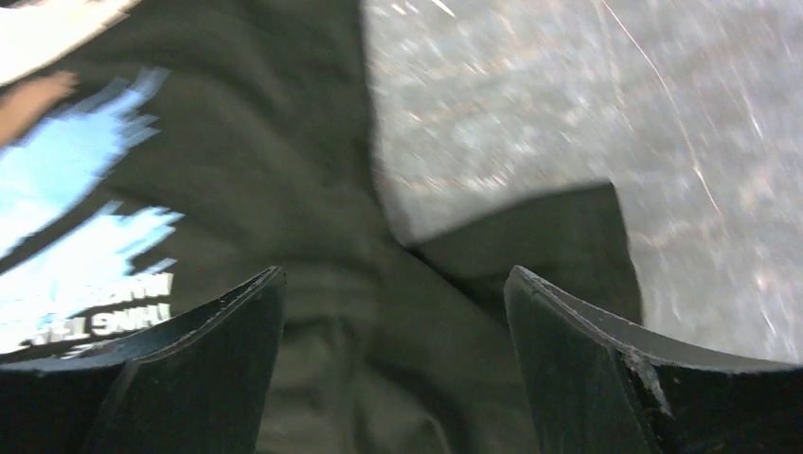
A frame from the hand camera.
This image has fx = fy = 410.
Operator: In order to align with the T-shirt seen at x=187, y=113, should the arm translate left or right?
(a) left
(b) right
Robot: a
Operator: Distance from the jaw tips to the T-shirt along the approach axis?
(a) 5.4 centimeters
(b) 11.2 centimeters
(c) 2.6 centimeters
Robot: b
